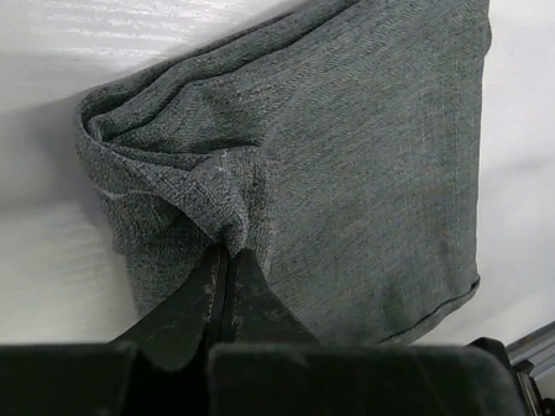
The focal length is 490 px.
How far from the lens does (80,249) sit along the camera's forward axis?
0.165 meters

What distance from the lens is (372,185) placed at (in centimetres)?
24.0

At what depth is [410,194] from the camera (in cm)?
26.3

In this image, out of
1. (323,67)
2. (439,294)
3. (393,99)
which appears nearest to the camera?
(323,67)

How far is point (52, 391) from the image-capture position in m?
0.031

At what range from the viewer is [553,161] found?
37.4cm

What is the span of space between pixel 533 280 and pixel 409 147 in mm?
316

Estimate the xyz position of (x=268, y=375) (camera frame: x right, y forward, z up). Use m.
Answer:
(-0.001, 0.033, -0.011)

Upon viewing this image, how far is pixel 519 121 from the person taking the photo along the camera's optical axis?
0.313m

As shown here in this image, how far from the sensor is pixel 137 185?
0.146 m

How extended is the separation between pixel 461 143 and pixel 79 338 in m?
0.212

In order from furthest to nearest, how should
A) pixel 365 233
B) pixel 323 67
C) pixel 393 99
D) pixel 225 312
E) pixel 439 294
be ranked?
1. pixel 439 294
2. pixel 365 233
3. pixel 393 99
4. pixel 323 67
5. pixel 225 312

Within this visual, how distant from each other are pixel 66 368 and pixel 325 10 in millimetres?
169

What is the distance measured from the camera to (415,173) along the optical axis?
0.844 ft

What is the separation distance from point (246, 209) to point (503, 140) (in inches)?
8.36

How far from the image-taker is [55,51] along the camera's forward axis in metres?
0.132

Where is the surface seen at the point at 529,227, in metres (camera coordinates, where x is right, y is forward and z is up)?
(0.207, 0.408, -0.016)

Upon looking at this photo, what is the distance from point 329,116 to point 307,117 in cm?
1.2

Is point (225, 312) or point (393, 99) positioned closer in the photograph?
point (225, 312)

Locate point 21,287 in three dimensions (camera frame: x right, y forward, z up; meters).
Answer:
(-0.086, 0.158, -0.027)

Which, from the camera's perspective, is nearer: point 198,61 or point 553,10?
point 198,61

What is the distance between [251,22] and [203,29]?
0.019 m

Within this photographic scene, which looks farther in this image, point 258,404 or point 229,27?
point 229,27
